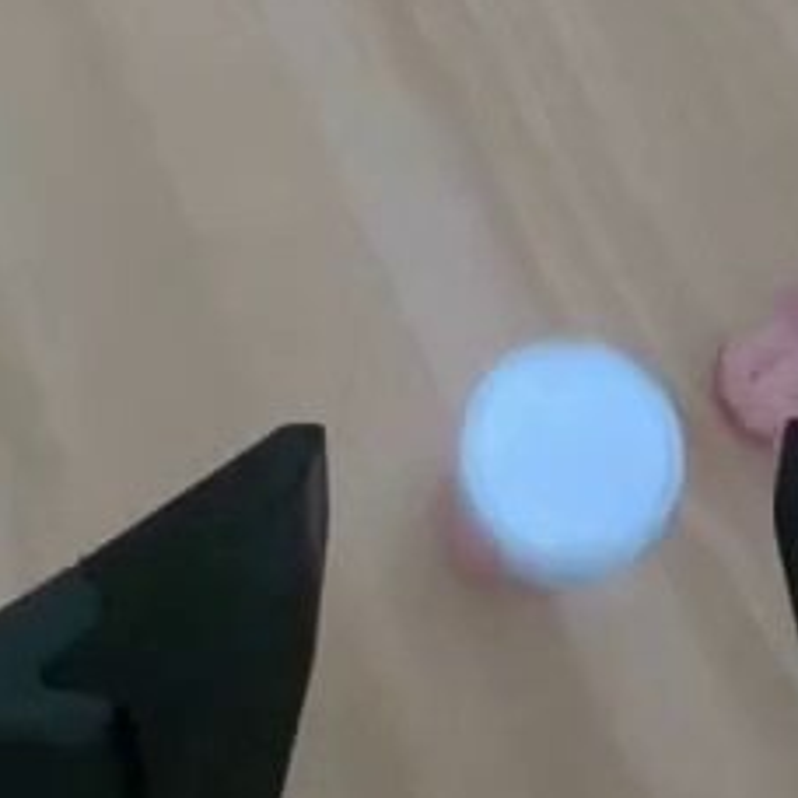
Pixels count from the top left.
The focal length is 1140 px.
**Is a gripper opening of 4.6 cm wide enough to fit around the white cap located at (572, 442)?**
yes

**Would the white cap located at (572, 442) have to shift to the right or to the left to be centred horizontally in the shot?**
left

